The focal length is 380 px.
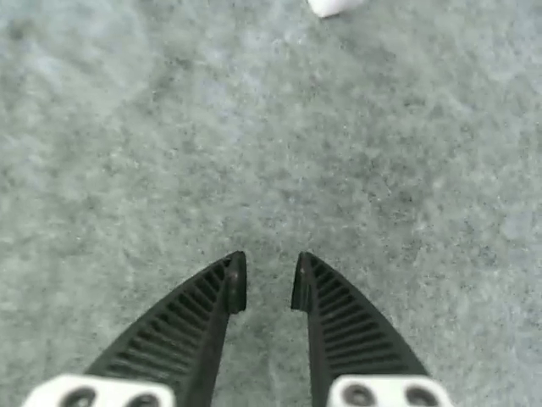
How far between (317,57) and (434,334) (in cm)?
11.5

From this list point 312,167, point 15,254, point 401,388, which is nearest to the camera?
point 401,388

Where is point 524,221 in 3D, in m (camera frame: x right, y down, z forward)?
(0.104, 0.008, 0.162)

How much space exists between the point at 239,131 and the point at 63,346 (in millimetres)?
87

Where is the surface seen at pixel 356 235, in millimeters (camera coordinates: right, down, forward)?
(29, 12, 142)

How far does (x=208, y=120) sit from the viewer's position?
129 mm

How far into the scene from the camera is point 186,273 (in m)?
0.126

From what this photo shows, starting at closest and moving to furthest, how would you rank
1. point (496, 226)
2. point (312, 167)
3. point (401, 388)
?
1. point (401, 388)
2. point (312, 167)
3. point (496, 226)

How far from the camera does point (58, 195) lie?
11.7cm

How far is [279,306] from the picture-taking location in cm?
13.4

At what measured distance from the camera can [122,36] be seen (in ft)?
0.401

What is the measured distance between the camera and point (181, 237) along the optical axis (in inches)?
4.96

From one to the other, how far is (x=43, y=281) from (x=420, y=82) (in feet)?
0.487

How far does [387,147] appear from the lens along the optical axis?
14.6 cm

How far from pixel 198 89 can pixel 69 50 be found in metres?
0.040

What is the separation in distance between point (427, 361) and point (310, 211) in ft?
0.248

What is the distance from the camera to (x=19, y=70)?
115mm

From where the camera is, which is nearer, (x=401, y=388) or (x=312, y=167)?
(x=401, y=388)

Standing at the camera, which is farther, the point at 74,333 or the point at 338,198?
the point at 338,198

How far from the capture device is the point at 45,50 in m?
0.117

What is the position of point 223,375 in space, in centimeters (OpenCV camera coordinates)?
(-1.9, 5.7, 12.8)

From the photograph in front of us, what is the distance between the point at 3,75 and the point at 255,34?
0.260 ft

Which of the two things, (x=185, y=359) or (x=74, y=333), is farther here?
(x=74, y=333)
